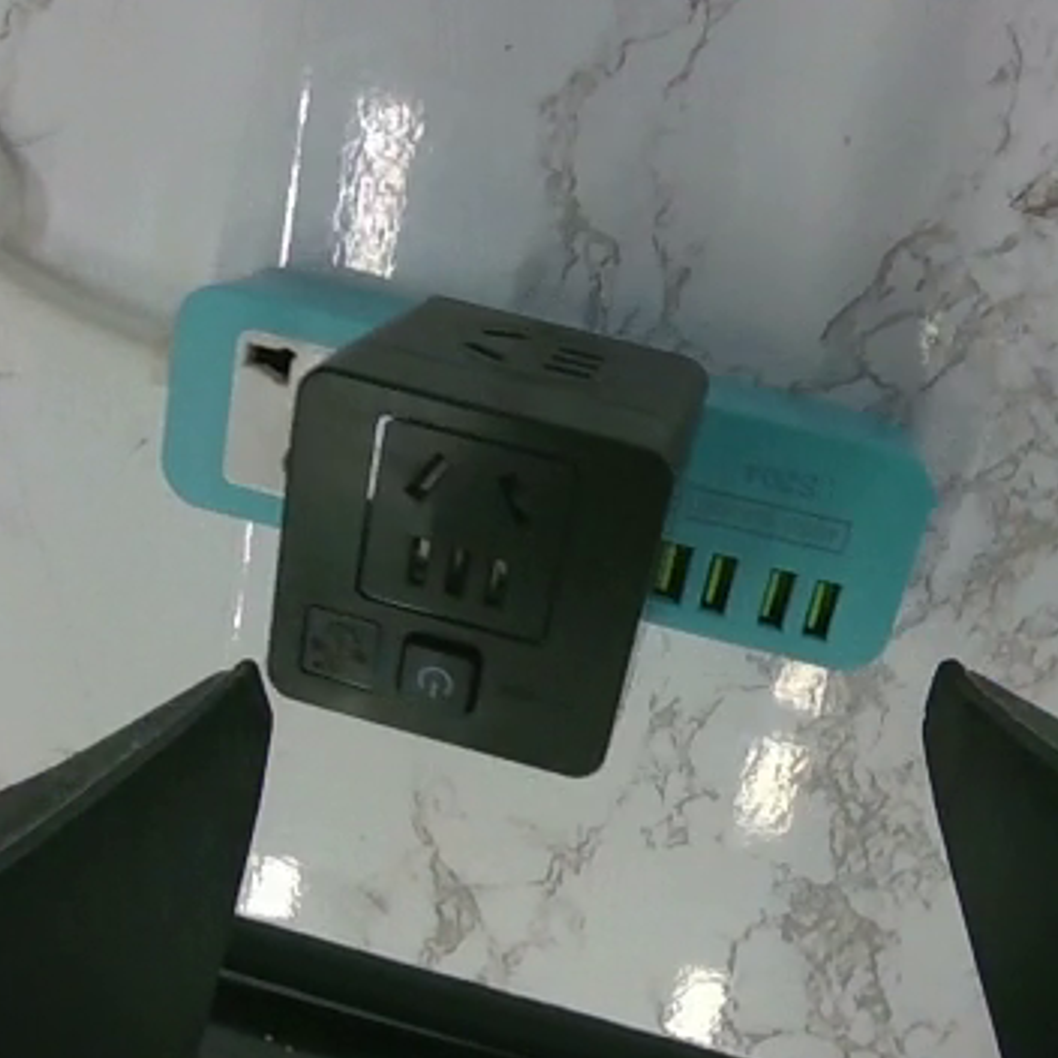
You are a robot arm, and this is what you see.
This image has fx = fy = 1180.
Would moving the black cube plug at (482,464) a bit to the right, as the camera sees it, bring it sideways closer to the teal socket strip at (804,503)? yes
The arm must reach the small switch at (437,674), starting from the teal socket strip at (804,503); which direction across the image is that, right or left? left
